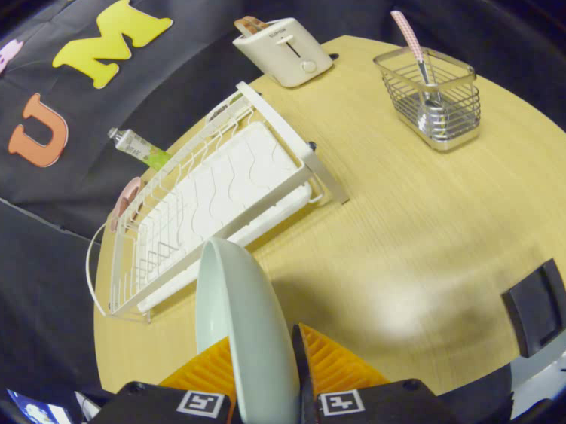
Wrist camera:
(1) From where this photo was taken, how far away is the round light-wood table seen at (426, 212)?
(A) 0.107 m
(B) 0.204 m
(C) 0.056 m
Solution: (B)
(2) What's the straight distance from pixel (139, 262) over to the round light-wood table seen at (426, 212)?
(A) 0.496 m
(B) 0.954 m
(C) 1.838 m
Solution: (A)
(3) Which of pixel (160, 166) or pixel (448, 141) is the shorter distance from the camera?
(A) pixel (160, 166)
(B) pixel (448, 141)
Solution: (B)
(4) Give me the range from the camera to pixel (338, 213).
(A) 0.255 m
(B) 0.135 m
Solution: (A)
